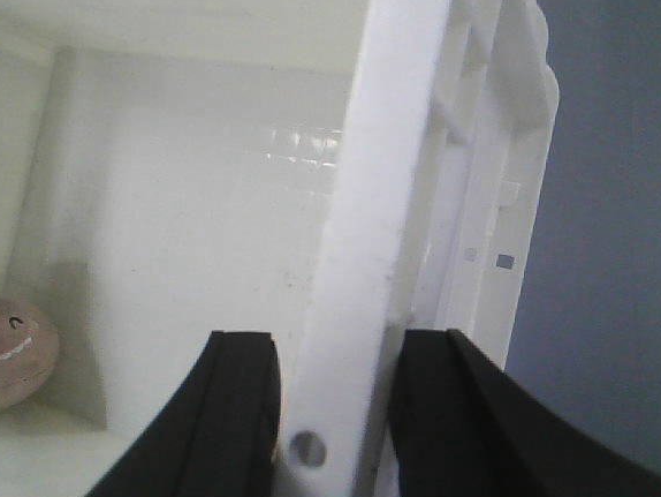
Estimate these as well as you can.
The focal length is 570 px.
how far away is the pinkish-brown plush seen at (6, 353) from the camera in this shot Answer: 381 mm
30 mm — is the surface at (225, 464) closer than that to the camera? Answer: no
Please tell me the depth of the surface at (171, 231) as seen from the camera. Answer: 380 mm
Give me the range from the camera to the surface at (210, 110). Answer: 374 mm
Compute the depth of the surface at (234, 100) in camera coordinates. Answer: 366 mm
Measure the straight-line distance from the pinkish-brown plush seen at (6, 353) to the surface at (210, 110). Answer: 208 mm
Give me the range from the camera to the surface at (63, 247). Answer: 411 mm
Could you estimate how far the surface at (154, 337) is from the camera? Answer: 376 mm
